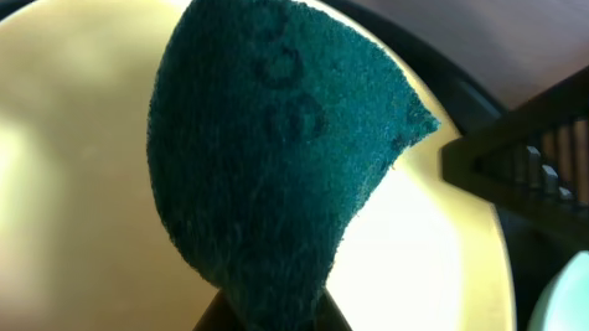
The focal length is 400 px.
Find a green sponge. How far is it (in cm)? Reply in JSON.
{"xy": [288, 113], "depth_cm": 6.6}
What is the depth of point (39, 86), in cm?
11.7
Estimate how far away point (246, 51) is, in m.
0.07
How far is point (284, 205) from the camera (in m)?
0.07
